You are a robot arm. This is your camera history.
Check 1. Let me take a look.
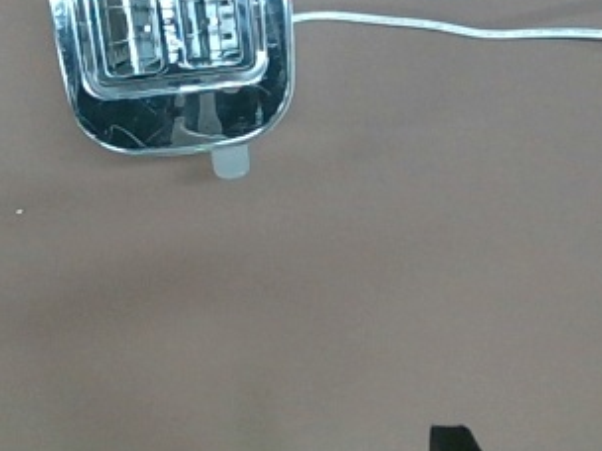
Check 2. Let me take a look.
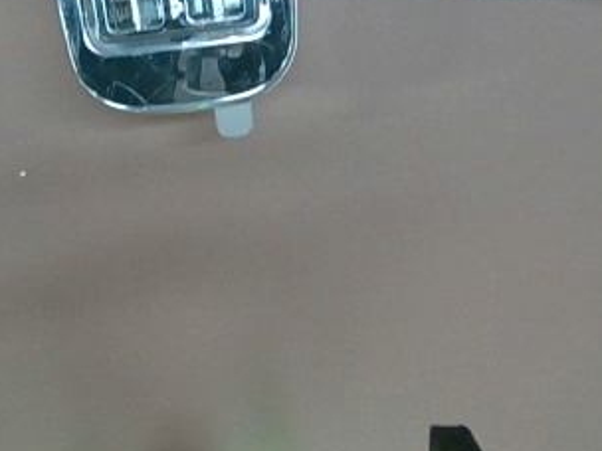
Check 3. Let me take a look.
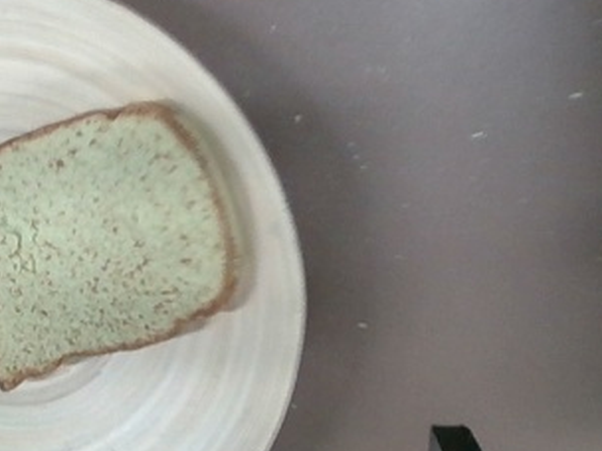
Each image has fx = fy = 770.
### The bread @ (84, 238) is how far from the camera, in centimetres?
33.9

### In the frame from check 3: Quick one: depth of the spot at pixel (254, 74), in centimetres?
35.5

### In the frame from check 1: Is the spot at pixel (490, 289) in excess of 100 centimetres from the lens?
no

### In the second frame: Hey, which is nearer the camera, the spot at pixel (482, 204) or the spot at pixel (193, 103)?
spot at pixel (193, 103)

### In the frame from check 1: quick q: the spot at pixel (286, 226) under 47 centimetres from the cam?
no

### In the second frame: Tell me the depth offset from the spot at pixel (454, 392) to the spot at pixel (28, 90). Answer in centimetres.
-11.1

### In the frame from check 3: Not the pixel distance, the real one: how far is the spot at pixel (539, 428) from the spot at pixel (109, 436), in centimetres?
21.0

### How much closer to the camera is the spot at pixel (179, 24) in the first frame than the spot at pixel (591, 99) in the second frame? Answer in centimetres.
20.2

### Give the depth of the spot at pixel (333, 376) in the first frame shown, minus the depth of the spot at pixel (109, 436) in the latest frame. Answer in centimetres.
36.3

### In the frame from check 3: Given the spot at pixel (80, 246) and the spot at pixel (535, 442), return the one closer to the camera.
spot at pixel (80, 246)

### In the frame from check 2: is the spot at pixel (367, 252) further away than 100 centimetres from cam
no

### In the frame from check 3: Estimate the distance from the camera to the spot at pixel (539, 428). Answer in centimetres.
39.1

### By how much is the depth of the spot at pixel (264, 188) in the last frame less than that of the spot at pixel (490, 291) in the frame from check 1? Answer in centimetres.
39.7

